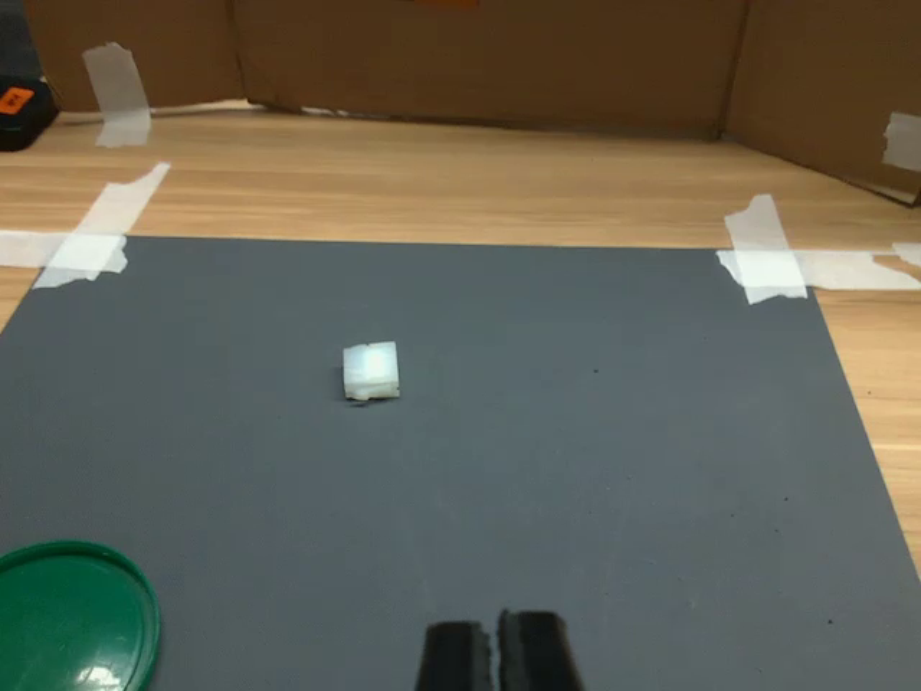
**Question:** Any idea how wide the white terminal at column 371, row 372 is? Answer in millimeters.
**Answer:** ~24 mm

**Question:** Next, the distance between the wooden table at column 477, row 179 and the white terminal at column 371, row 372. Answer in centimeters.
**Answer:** ~19 cm

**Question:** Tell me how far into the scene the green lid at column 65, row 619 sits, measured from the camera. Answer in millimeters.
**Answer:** ~312 mm

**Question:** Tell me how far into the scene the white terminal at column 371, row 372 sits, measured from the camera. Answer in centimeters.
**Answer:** ~39 cm

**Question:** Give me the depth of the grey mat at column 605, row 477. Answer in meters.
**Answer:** ~0.36 m

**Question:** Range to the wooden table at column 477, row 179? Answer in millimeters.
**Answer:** ~531 mm

